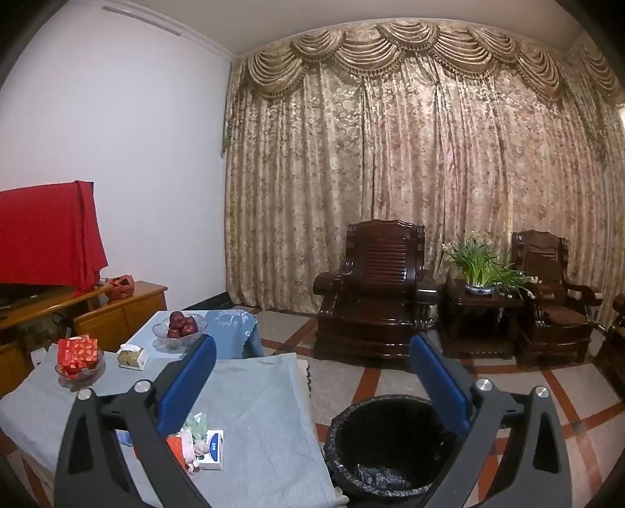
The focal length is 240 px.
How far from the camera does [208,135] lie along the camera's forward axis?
237.9cm

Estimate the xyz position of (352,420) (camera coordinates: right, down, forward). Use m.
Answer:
(0.105, 0.411, 0.539)

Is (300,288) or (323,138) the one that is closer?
(323,138)

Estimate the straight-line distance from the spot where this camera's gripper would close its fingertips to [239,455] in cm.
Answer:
53.1

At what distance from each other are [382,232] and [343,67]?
187.0 centimetres

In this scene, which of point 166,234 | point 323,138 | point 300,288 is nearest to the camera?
point 166,234

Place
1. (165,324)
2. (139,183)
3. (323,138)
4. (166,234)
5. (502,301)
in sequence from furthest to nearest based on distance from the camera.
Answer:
(323,138), (166,234), (139,183), (502,301), (165,324)

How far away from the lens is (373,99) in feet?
6.427

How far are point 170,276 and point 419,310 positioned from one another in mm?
2236

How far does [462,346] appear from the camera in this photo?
1511 millimetres

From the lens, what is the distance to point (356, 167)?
7.086 ft

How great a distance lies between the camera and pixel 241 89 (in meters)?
2.474

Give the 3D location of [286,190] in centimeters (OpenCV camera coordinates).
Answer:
(-28.6, -81.8, 250.7)

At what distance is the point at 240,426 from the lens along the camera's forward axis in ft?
1.691

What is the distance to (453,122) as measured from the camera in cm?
170.7

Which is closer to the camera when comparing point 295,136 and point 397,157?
point 397,157

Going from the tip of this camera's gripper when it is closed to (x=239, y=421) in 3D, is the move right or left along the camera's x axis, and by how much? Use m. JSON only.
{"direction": "left", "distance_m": 0.201}

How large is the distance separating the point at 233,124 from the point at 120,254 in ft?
6.932

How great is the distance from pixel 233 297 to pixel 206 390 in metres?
2.393

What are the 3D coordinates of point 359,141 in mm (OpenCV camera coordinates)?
(457, -1226, 2099)

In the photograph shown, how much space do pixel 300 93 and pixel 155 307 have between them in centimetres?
263.0

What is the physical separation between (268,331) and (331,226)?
119.8 centimetres

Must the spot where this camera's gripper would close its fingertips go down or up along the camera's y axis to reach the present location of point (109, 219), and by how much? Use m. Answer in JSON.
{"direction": "up", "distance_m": 0.421}

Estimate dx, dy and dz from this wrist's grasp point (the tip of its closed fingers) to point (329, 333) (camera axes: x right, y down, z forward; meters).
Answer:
(0.113, 0.437, 1.524)

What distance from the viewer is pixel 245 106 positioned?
249.7cm

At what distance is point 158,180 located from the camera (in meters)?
1.860

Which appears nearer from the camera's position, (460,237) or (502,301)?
(502,301)
